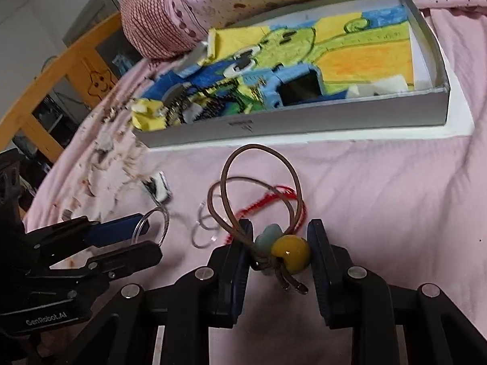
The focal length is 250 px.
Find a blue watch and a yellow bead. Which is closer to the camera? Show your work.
Blue watch: at (298, 85), depth ≈ 19.0 cm
Yellow bead: at (290, 253), depth ≈ 10.3 cm
Depths: 10.3 < 19.0
Closer: yellow bead
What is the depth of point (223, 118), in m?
0.20
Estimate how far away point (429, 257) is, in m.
0.10
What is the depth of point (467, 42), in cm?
18.0
